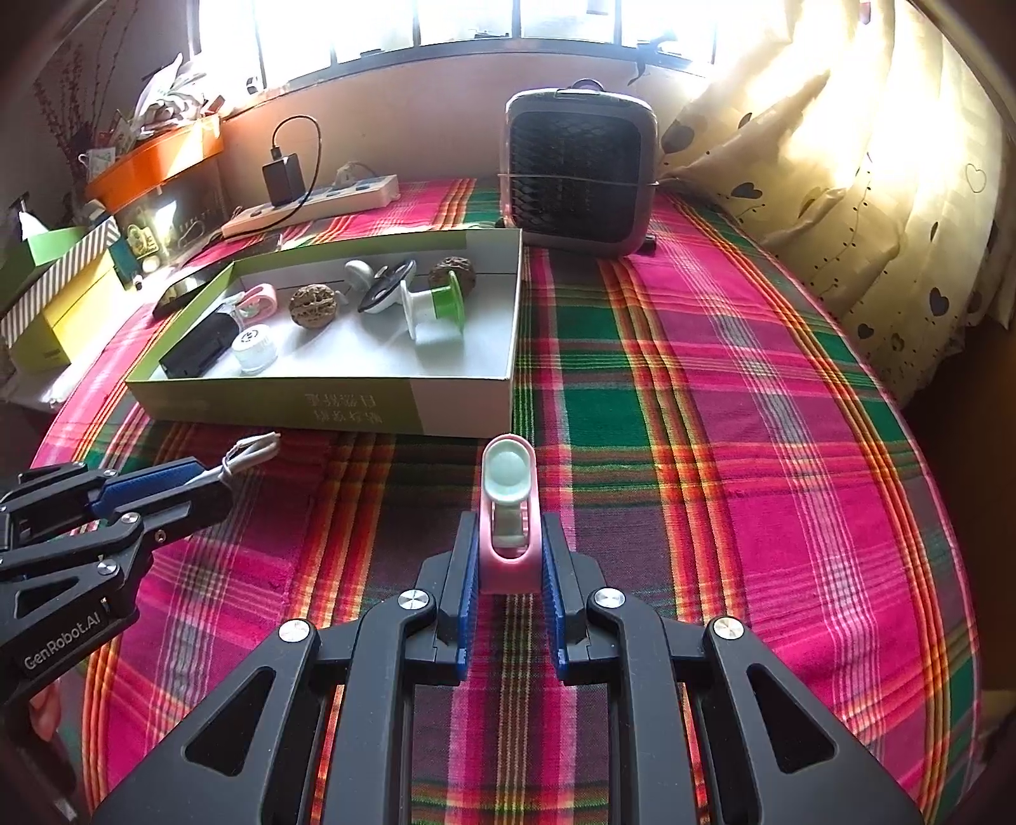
Would you say the pink clip seen at (509,497) is closer to the viewer than the small heater seen at (580,147), or farther from the viewer? -> closer
To bring the pink clip seen at (509,497) over to the small heater seen at (580,147), does the robot need to move it down or up in the image? -> up
Is the width of the pink clip seen at (509,497) greater than 0.03 m? (yes/no) -> no
